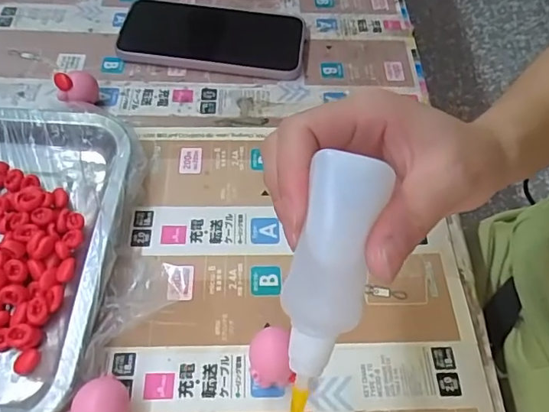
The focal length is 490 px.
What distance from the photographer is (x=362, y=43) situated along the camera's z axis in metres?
0.440

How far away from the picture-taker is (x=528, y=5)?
165.5 centimetres

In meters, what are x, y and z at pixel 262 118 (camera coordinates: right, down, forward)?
(-0.010, -0.071, 0.389)

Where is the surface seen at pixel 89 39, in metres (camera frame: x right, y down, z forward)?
(-0.168, -0.151, 0.429)

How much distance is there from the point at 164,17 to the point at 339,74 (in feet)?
0.568

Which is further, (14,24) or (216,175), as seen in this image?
(14,24)

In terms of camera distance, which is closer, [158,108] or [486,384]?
[486,384]

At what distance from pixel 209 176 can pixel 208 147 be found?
2.6 cm

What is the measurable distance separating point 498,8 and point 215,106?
159.4 centimetres

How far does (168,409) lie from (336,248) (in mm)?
174

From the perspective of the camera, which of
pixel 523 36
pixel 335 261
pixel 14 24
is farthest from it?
pixel 523 36

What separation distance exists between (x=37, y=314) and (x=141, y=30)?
26.8cm

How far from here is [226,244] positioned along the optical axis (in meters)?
0.334

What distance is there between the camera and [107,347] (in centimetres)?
29.7

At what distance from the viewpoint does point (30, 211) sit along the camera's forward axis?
1.051 feet

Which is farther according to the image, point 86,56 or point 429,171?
point 86,56

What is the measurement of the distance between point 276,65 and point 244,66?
0.027 metres

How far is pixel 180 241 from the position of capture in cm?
33.4

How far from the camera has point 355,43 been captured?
440mm

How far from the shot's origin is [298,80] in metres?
0.411

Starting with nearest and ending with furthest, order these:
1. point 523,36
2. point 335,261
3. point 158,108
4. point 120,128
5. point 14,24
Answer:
1. point 335,261
2. point 120,128
3. point 158,108
4. point 14,24
5. point 523,36

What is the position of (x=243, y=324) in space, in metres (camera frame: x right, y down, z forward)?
(-0.019, 0.072, 0.308)

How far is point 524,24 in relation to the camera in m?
1.600
